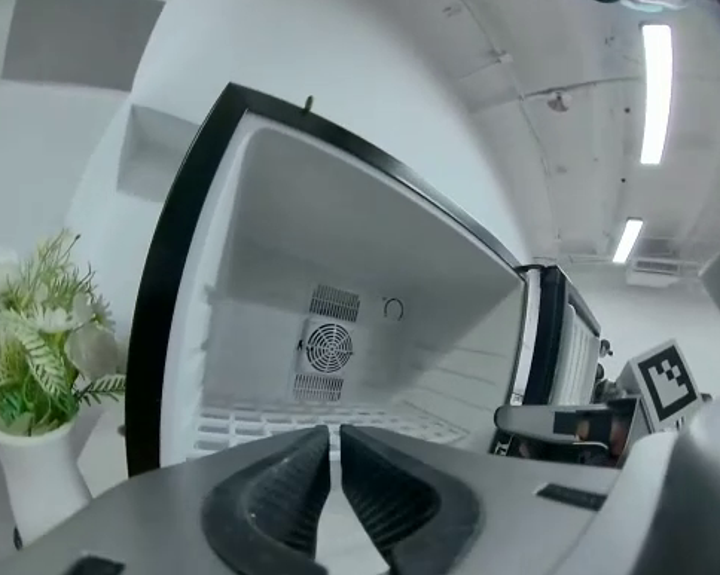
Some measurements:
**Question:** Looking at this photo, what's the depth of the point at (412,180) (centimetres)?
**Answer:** Approximately 17.7 cm.

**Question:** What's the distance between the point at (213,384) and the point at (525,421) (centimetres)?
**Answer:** Around 37.7 cm.

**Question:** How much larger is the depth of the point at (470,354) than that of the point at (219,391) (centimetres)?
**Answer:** Roughly 6.8 cm farther from the camera.

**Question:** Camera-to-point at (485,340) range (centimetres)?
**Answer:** The point at (485,340) sits about 30.9 cm away.

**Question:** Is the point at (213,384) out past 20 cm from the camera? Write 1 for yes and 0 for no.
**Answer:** 1

